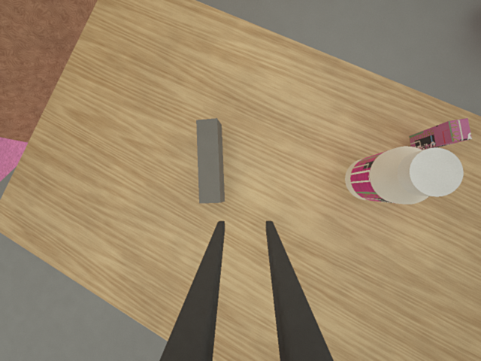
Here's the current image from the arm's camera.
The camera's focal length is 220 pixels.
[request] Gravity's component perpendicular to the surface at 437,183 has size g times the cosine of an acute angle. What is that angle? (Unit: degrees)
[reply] About 0 deg.
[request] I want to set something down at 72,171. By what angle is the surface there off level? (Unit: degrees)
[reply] About 0 deg.
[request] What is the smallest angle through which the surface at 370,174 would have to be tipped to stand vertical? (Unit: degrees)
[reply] About 0 deg.
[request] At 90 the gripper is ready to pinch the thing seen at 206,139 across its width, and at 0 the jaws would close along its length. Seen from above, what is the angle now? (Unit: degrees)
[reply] About 88 deg.
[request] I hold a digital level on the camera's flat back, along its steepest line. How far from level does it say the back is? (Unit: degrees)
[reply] About 7 deg.
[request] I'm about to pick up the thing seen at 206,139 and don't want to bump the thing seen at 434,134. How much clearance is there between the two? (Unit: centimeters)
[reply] About 19.4 cm.
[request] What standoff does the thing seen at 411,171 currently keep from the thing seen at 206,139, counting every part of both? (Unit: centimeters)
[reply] About 12.9 cm.
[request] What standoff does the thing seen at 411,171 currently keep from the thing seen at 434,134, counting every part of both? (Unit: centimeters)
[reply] About 2.9 cm.
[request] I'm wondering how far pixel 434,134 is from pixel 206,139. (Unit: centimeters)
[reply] About 20.7 cm.
